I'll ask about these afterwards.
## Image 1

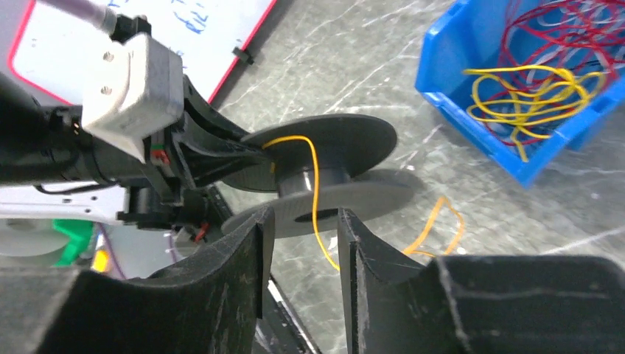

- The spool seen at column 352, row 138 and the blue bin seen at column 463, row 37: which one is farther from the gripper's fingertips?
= blue bin
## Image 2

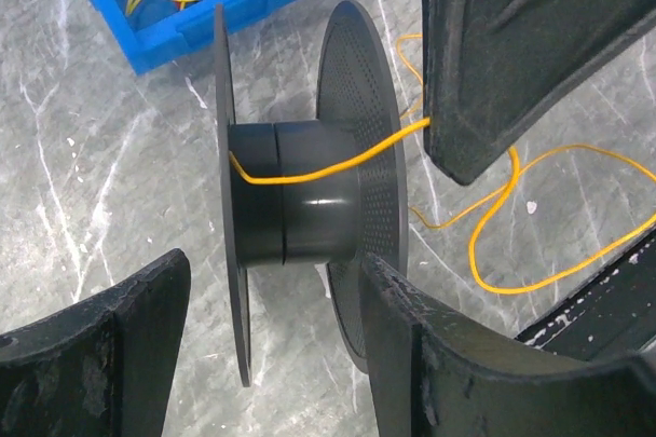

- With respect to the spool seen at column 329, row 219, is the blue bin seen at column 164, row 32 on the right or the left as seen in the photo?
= left
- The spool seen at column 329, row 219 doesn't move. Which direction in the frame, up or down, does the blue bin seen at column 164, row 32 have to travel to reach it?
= down
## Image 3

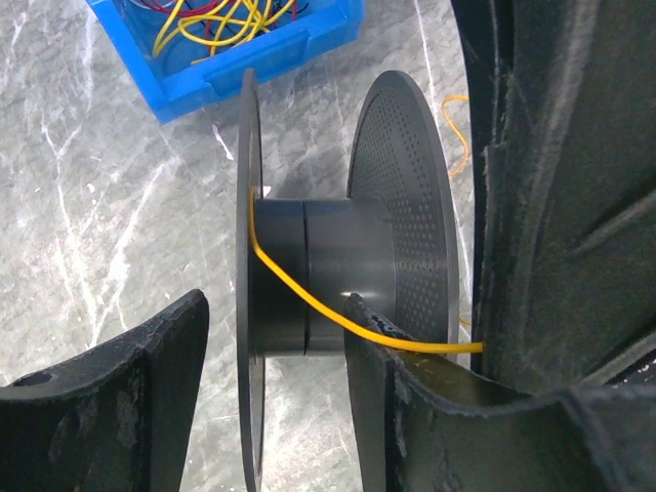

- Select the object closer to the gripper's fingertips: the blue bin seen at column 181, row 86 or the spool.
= spool
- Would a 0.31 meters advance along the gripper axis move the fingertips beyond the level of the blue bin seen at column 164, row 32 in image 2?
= Yep
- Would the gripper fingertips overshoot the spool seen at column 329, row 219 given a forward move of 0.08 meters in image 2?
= Yep
